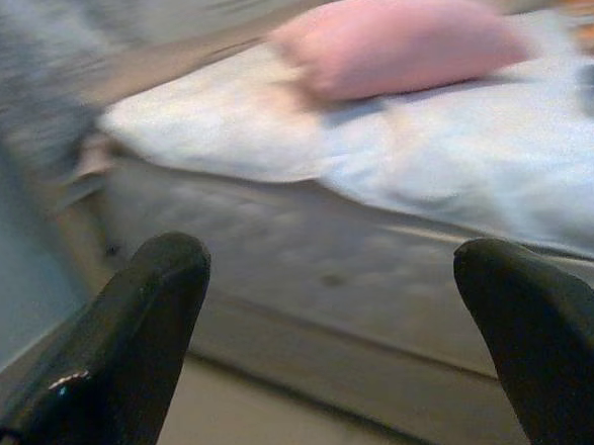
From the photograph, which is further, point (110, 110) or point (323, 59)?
point (110, 110)

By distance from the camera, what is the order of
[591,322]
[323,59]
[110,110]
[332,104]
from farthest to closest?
[110,110]
[332,104]
[323,59]
[591,322]

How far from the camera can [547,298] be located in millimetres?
71

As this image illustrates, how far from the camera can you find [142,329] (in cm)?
6.6

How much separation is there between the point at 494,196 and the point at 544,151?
3.59 inches

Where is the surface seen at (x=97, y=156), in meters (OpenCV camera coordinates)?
(-0.369, -0.123, 0.770)

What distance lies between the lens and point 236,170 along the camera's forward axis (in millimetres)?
636

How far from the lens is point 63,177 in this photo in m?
0.79

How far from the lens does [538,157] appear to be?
490mm

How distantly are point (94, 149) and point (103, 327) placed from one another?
80.2 centimetres

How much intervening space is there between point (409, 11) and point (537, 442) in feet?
2.16

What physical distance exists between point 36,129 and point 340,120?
1.811 ft

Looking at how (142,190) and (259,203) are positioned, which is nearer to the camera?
(259,203)

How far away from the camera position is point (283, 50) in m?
0.71

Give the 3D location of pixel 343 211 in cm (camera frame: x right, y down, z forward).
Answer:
(6.5, -1.4, 57.1)

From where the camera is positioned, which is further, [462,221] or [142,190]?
[142,190]

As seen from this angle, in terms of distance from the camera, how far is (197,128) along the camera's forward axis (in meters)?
0.68

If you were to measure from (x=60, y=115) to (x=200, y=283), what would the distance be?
81.3cm

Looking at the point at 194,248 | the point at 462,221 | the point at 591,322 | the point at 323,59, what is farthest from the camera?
the point at 323,59

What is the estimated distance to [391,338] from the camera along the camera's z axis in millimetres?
643

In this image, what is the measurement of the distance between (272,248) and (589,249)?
42.1cm

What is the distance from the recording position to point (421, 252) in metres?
0.54

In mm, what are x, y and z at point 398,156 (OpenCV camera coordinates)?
(135, -88, 550)
